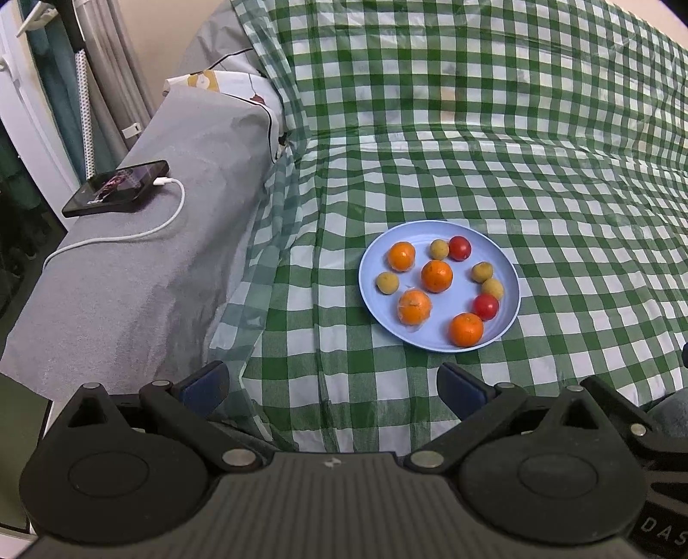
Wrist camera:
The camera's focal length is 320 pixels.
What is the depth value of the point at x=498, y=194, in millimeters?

Roughly 470 millimeters.

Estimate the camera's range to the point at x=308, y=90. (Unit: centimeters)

The point at x=308, y=90 sits about 56.2 centimeters away.

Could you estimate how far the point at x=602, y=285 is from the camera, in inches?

Estimated at 13.5 inches.

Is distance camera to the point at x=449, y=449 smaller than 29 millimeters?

no

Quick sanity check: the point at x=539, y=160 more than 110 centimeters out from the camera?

no

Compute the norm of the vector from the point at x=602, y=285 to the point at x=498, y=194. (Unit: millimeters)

Just about 229 millimeters.

